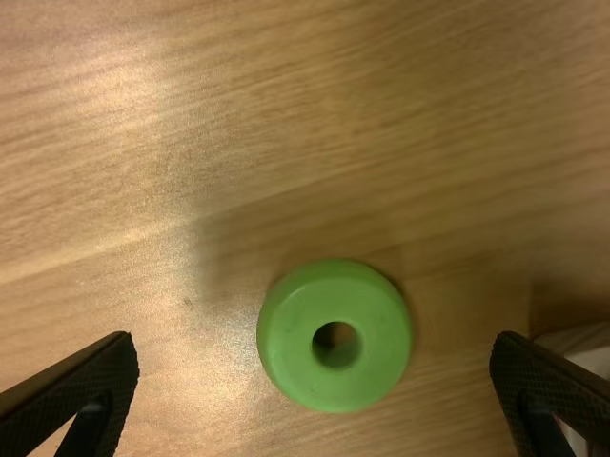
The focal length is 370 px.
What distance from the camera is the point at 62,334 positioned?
0.138m

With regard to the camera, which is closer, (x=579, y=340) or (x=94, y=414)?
(x=94, y=414)

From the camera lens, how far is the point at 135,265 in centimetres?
13.5

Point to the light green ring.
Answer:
(375,334)

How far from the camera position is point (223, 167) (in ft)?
0.428

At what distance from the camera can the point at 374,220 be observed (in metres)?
0.135

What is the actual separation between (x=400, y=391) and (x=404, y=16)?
0.138 metres

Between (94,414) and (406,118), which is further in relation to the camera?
(406,118)

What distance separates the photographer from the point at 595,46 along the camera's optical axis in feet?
0.419

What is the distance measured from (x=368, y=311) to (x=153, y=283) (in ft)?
0.255

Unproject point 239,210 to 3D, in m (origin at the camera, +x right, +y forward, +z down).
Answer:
(-0.024, 0.133, -0.006)

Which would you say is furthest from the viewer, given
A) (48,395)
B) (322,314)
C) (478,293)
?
(478,293)

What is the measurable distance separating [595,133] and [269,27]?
12.1 cm

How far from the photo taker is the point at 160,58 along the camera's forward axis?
4.89 inches

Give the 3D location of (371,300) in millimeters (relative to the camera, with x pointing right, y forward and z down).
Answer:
(20, 120, 24)

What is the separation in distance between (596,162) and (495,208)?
4.0cm

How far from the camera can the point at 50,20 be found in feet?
0.398

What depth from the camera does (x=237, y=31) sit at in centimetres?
12.4
